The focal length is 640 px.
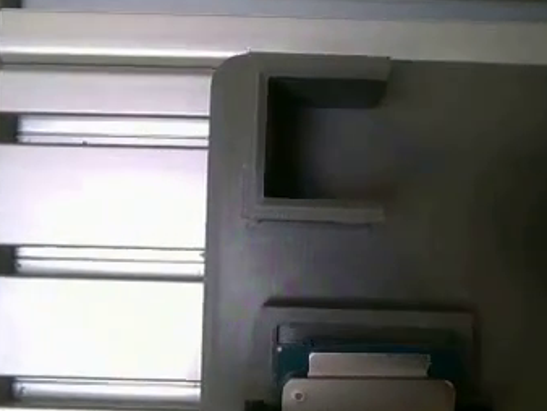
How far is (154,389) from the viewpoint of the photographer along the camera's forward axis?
0.194 m

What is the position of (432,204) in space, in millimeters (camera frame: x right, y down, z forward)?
(46, 0, 182)

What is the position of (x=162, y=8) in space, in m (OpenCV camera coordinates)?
(-0.033, -0.059, 0.196)

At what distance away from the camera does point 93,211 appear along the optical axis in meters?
0.195

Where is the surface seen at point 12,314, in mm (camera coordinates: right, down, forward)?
(-79, 33, 196)

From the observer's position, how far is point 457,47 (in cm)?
18.7

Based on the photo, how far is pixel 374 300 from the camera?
0.181 m

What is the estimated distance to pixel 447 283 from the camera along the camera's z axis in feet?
0.593

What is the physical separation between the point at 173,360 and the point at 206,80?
0.276 feet

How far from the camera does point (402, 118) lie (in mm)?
183

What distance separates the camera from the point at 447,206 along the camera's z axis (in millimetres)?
181

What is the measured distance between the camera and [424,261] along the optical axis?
181 millimetres

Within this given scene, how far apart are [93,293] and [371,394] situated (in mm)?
90

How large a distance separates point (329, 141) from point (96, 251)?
77 mm

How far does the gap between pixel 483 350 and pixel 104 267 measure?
0.115 metres

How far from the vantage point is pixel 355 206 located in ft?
0.478

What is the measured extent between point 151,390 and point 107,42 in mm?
105

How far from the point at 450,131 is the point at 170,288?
0.309 ft
